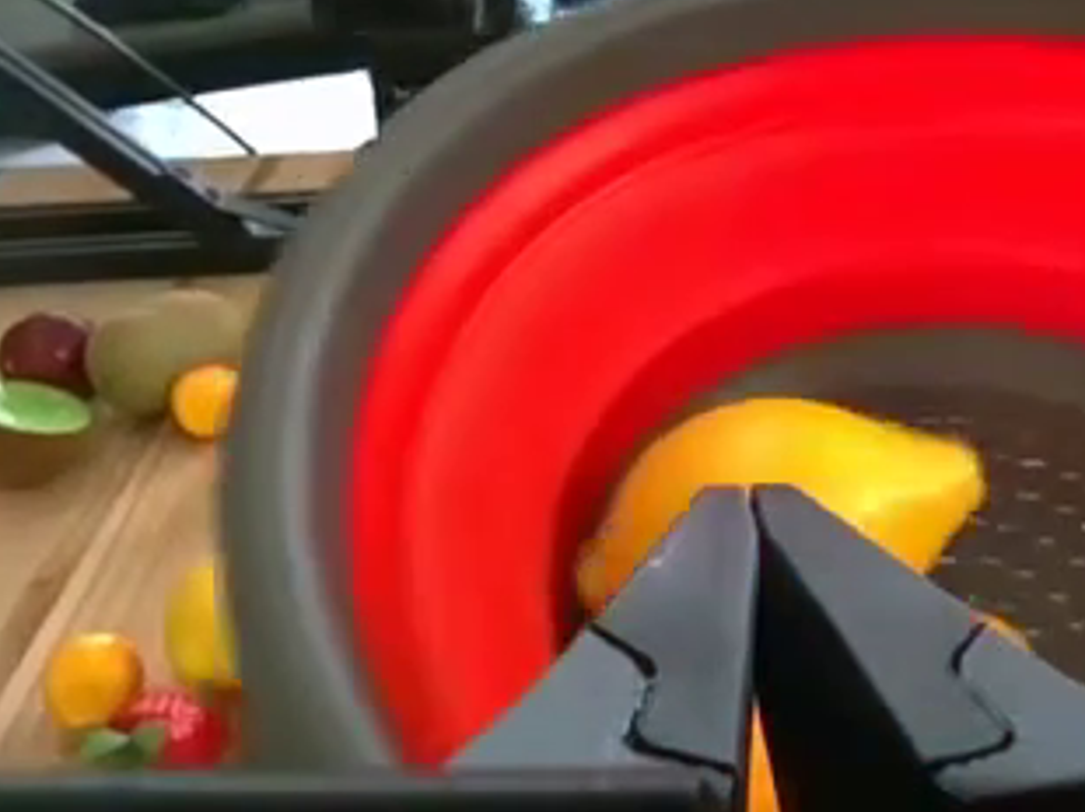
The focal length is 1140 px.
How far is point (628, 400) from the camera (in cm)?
18.6
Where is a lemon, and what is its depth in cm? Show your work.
Position in the image: (201, 656)
Edge pixels: (186, 571), (207, 692)
Span in the image = √((207 − 186)² + (692 − 571)²) = 123 px
Actual span ≈ 4.0 cm
Distance = focal length × actual span ÷ span in the image = 1140 × 4.0 ÷ 123 = 37.1 cm
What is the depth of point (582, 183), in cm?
17.4
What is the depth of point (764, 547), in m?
0.09
